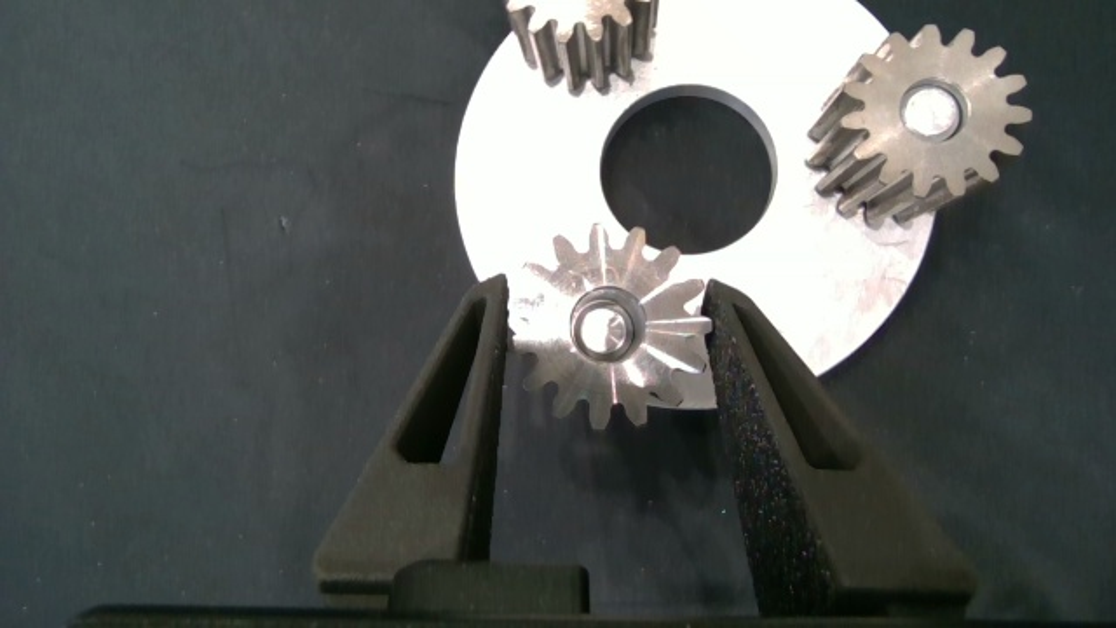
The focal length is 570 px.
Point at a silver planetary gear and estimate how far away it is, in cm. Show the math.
Pixel: (909, 133)
Edges: (880, 50), (952, 199)
Apparent size = sqrt((952 - 880)**2 + (199 - 50)**2) = 165 px
Actual size ~ 4.2 cm
Depth = focal length * actual size / apparent size = 570 * 4.2 / 165 = 14.5 cm
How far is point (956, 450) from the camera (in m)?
0.163
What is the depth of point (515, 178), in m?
0.172
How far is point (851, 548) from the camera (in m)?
0.067
